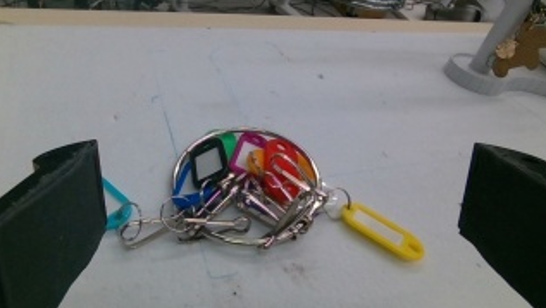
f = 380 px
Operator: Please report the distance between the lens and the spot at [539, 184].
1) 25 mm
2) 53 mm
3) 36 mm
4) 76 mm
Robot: 4)
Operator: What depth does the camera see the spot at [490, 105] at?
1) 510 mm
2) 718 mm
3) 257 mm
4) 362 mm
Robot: 4)
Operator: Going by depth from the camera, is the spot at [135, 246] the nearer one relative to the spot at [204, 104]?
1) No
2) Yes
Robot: 2)
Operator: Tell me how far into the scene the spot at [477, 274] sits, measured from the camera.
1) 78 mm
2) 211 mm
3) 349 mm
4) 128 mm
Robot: 2)
